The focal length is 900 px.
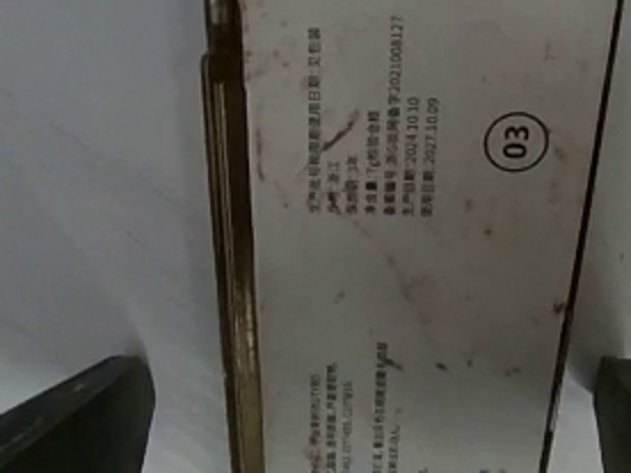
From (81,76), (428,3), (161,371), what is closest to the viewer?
(428,3)

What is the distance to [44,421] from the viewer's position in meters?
0.113

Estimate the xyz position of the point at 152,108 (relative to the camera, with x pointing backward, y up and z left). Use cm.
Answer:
(-12.9, 1.8, 2.3)

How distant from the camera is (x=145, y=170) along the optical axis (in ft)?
0.440

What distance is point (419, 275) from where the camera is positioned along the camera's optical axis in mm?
126

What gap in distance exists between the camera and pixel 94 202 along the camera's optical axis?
13.8cm

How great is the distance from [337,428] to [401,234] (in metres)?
0.036

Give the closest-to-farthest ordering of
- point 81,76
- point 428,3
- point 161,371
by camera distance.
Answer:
point 428,3
point 81,76
point 161,371

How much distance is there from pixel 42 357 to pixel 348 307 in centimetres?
5.6

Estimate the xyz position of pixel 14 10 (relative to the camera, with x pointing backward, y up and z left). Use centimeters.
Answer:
(-12.5, 3.0, 4.0)

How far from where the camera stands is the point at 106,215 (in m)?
0.139

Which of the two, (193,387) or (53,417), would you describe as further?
(193,387)

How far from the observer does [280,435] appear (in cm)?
14.2

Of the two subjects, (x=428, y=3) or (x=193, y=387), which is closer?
(x=428, y=3)

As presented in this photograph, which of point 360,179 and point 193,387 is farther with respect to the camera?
point 193,387

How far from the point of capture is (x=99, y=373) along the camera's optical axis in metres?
0.136

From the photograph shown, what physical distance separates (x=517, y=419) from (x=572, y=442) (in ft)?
0.073

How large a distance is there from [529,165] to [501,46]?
0.017m

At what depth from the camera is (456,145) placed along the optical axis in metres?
0.116

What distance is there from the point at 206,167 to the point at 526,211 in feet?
0.151

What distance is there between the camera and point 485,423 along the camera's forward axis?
13.8 cm

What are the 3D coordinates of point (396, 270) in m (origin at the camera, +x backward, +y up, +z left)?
(-0.126, -0.005, -0.012)
